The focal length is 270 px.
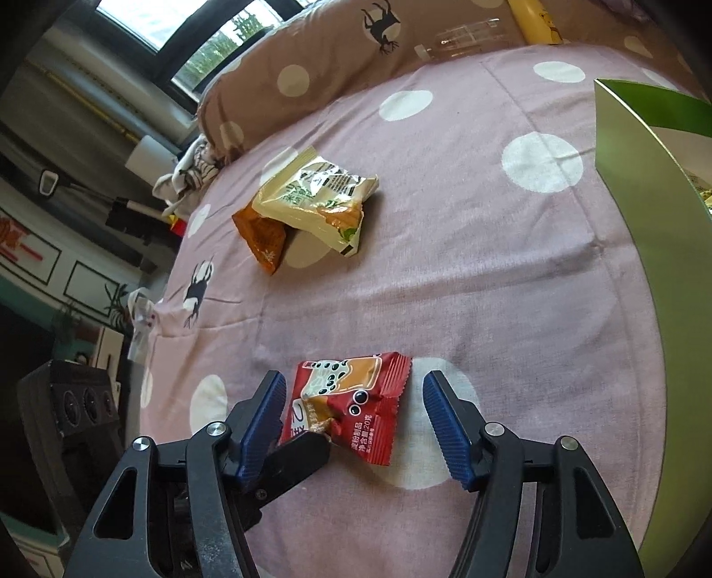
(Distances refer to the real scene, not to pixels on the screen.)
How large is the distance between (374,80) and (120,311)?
7.605 feet

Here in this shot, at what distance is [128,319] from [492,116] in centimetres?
241.2

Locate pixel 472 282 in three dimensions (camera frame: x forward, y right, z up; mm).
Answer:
(145, 67, 12)

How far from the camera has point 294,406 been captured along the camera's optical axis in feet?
0.500

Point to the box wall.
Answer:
[645,248]

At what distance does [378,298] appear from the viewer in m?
0.175

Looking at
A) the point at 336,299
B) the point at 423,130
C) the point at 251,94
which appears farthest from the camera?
the point at 251,94

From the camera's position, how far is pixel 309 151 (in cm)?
22.1

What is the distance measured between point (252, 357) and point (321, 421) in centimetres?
10.6

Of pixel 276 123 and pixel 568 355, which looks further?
pixel 276 123

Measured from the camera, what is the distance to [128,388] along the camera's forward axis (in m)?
1.431

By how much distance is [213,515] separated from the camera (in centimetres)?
4.2

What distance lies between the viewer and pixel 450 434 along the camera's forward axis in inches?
3.25

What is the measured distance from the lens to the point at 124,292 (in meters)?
1.676

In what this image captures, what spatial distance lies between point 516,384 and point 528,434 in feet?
0.084

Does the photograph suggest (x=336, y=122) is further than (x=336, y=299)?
Yes

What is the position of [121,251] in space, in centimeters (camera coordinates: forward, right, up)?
(167.8, -197.4, 44.6)

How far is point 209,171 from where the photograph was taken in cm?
53.2
